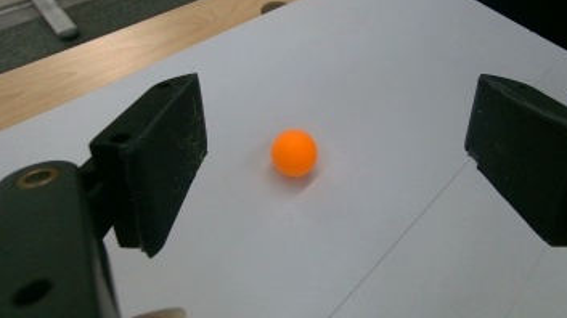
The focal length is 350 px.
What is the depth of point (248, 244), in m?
0.27
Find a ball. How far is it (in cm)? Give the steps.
Location: (294, 151)
Endpoints: (294, 129), (294, 177)
Apparent size = 177 - 129 = 48 px
Real size: about 4.0 cm
Distance = focal length * real size / apparent size = 350 * 4.0 / 48 = 29.2 cm
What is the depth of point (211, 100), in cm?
35.2
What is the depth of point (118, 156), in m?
0.07
